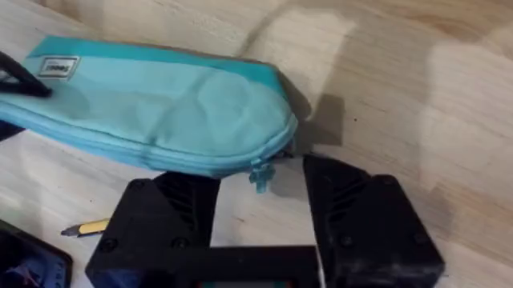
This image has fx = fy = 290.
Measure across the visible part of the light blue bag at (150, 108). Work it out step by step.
Physical size ≈ 17.5 cm
Endpoints: (52, 94), (294, 129)
Size in the image = √((294 - 52)² + (129 - 94)²) = 245 px
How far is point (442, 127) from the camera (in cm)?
21.3
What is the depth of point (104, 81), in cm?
20.6
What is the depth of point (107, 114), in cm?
17.8
